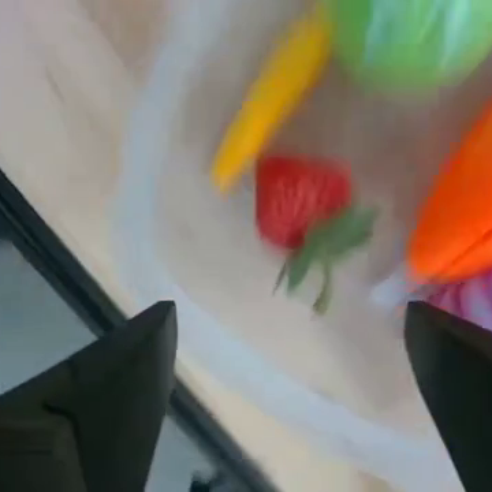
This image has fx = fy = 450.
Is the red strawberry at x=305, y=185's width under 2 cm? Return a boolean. False
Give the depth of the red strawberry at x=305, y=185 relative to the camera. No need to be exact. About 14 cm
